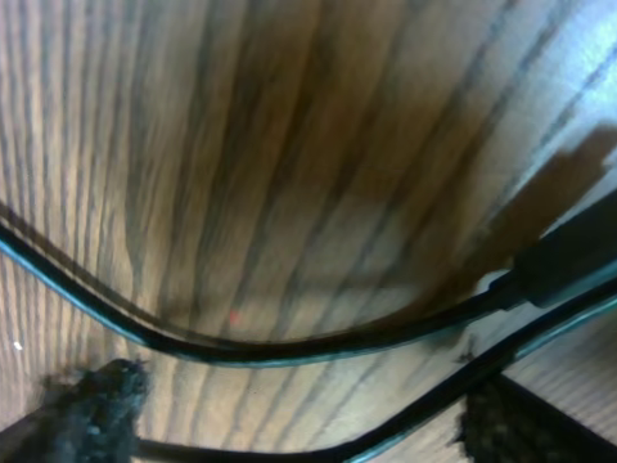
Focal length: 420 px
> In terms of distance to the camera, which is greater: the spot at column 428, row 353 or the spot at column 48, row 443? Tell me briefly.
The spot at column 428, row 353 is farther.
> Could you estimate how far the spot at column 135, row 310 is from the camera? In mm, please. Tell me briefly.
109 millimeters.
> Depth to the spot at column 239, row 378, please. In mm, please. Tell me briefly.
Depth: 123 millimeters.
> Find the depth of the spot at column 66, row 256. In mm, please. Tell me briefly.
Approximately 100 millimeters.
